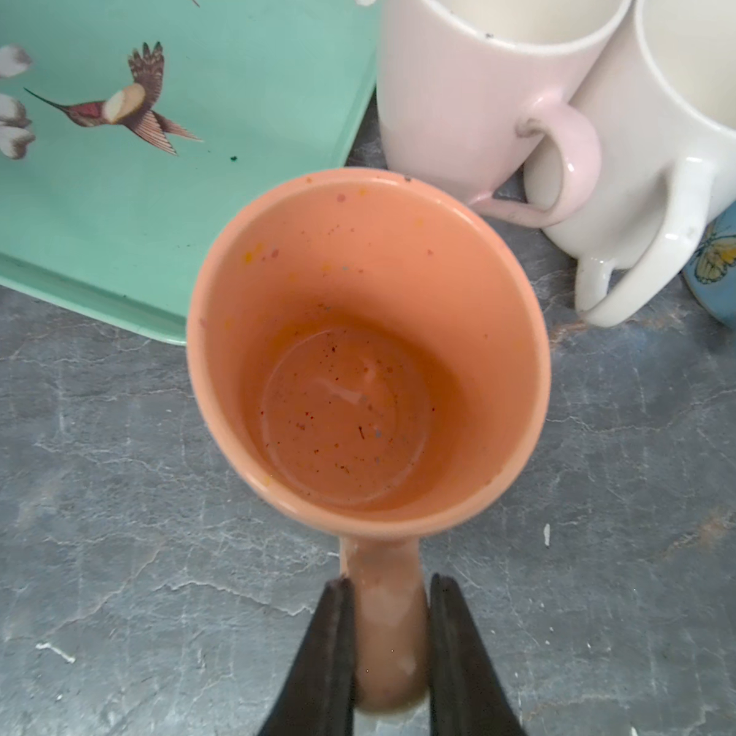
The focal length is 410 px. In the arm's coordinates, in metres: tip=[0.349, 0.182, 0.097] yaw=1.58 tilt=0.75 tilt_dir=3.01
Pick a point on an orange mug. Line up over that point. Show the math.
Orange mug: at (368, 356)
Spot straight below the gripper: (393, 601)
Gap right in the image ≈ -0.002 m
Gap up in the image ≈ 0.072 m
Image right, in the arm's axes = (cos(yaw), sin(yaw)) = (cos(1.58), sin(1.58)) = (-0.009, 1.000)
Image up, in the arm's axes = (-sin(yaw), cos(yaw)) = (-1.000, -0.009)
Move = gap right × image right + gap up × image up = -0.002 × (-0.009, 1.000) + 0.072 × (-1.000, -0.009) = (-0.072, -0.003) m
Target = tip + move = (0.349, 0.182) + (-0.072, -0.003) = (0.277, 0.179) m
Distance to move = √((-0.072)² + (-0.003)²) = 0.072 m
Lined up before moving (within 0.02 m)? 0.072 ≥ 0.02, so no
